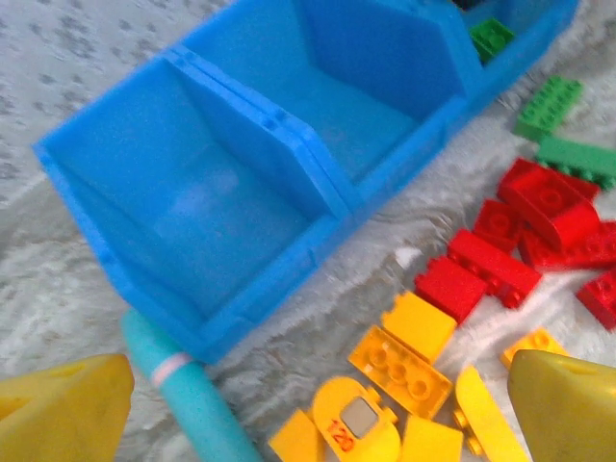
**Question:** Considering only the image's vertical axis, to reach the orange lego at x=390, y=365, which way does the blue tray at x=215, y=177 need to move?
**Answer:** down

**Question:** In this photo, with respect to the blue tray at x=215, y=177, does the orange lego at x=390, y=365 appear left or right?
**Answer:** right

**Question:** If the orange lego at x=390, y=365 stays put, does the blue tray at x=215, y=177 need a nudge closer to the camera or farther from the camera to meet it?
**Answer:** closer

